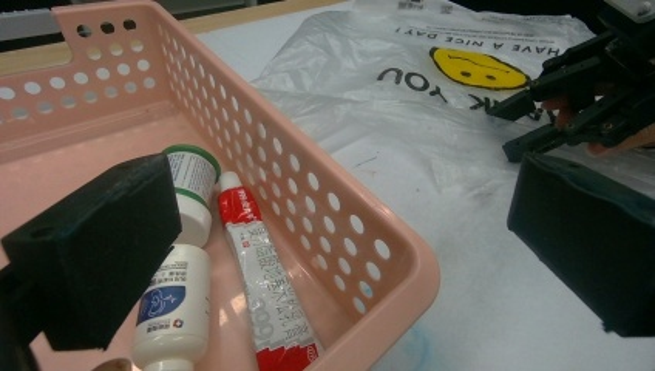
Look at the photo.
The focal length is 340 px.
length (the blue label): 0.020 m
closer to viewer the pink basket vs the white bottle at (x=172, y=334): the white bottle
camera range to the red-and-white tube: 0.159 m
